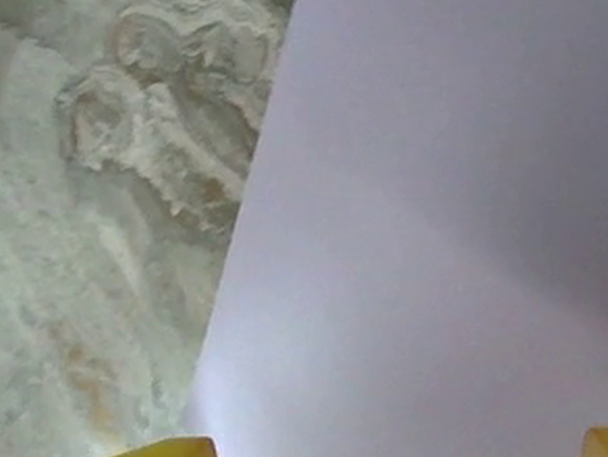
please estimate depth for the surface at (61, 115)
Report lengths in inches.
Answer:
7.5
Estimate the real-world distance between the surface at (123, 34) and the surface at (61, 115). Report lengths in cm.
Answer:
3.1
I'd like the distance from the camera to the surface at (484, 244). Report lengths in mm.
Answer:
122
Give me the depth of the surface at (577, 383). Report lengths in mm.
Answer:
117
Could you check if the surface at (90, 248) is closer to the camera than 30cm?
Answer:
Yes.
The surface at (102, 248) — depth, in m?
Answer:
0.191
